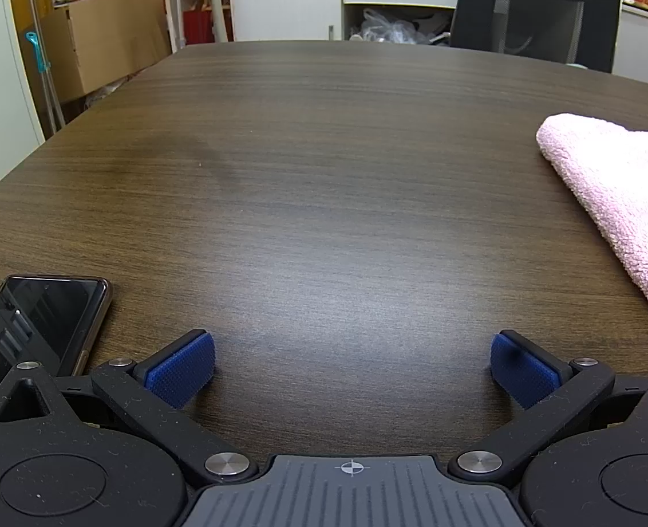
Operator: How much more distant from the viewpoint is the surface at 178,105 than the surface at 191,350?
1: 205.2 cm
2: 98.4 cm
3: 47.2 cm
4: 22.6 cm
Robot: 4: 22.6 cm
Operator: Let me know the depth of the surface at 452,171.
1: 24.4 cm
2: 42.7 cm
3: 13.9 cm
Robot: 1: 24.4 cm
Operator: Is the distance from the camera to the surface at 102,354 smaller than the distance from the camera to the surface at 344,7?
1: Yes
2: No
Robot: 1: Yes
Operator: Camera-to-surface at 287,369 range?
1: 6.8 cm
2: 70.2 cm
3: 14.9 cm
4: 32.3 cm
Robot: 3: 14.9 cm
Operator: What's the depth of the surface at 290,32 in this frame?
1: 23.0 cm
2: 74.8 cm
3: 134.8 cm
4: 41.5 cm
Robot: 3: 134.8 cm
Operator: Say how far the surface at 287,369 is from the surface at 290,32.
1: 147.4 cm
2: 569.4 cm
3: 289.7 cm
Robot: 1: 147.4 cm
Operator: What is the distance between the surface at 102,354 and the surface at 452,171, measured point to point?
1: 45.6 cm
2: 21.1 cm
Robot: 2: 21.1 cm
